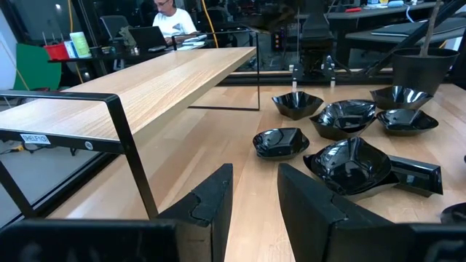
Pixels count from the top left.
Straight-line range from the fingertips to the glossy square plate at (296, 104): 17 in.
